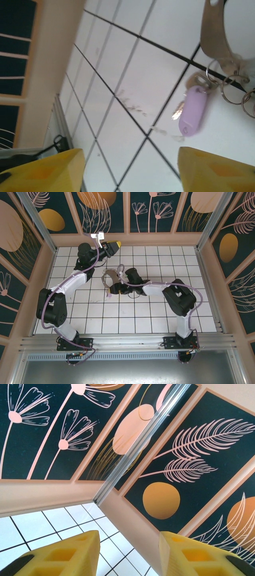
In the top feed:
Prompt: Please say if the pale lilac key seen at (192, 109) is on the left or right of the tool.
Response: right

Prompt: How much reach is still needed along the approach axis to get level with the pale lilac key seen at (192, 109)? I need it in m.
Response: 0.062 meters

